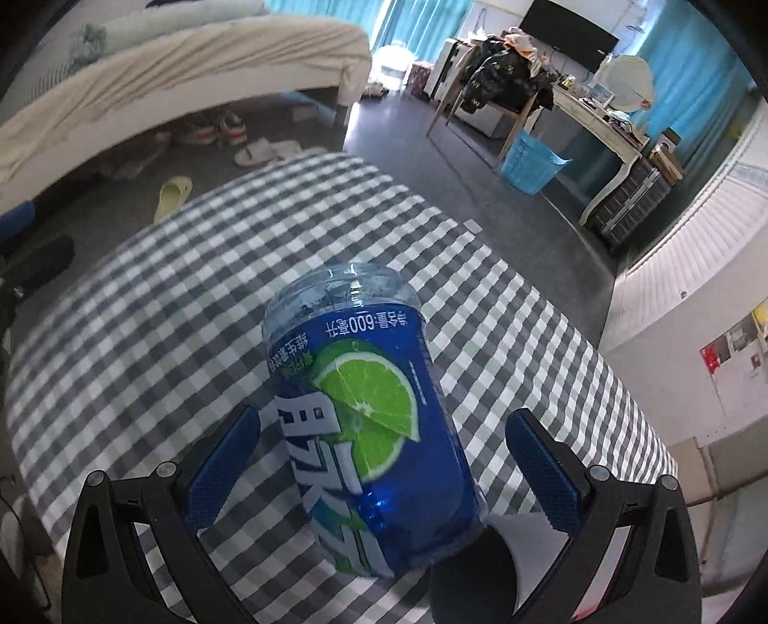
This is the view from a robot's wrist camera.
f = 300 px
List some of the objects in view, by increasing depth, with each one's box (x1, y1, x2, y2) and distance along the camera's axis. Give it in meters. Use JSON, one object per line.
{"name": "blue plastic bottle", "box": [263, 263, 487, 577], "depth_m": 0.082}
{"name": "yellow slipper", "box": [153, 176, 192, 223], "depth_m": 0.785}
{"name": "wooden chair", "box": [426, 47, 538, 172], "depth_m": 1.369}
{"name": "blue trash basket", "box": [501, 130, 571, 195], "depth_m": 1.396}

